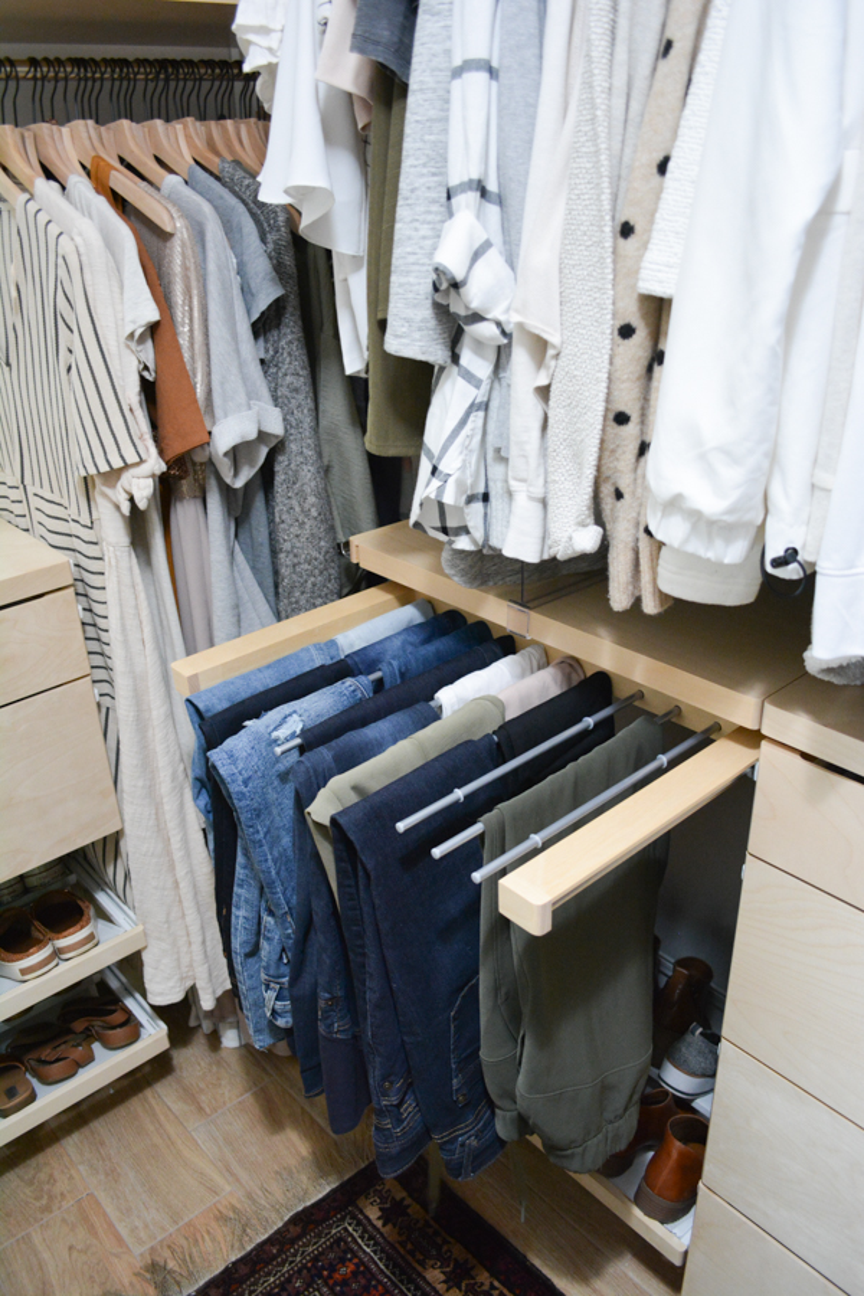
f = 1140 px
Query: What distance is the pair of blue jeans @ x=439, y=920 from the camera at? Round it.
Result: 142 centimeters
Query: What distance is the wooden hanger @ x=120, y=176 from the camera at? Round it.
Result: 166 centimeters
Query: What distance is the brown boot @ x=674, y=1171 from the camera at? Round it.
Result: 162 centimeters
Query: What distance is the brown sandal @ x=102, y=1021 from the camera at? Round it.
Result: 206 centimeters
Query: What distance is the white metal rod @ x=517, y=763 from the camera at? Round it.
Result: 139 centimeters
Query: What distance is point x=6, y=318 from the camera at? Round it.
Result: 176 centimeters
